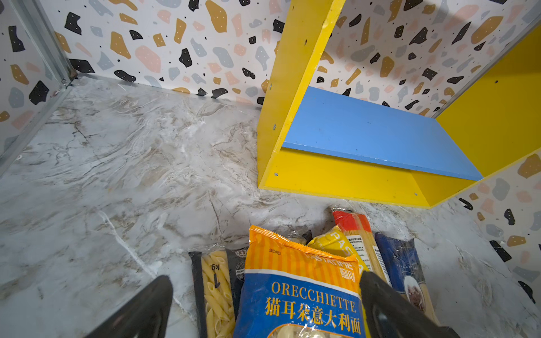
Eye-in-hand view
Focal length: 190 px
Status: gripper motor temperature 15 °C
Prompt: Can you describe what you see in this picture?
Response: I see several bags of pasta on a white marble-patterned surface, next to a yellow shelf unit with a blue board, with terrazzo-patterned walls behind.

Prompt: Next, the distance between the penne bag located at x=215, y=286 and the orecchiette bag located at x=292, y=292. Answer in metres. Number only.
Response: 0.111

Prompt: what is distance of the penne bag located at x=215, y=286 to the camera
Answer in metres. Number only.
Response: 0.265

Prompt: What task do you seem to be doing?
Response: Handling bags of pasta, perhaps to shelve them

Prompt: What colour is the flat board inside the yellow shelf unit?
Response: Blue

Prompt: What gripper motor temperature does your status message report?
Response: 15 °C

